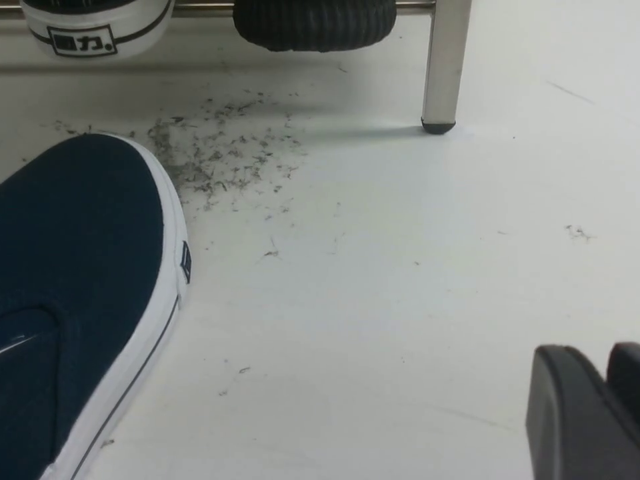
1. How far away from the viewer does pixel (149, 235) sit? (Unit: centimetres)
Around 26.6 cm
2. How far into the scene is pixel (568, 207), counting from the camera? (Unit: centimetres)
Around 33.6 cm
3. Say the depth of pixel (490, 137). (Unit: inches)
Around 15.3 in
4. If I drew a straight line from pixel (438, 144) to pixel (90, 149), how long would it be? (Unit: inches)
Around 8.1 in
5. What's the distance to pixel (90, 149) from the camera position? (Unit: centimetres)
Around 29.6 cm
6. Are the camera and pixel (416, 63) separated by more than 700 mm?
Nope
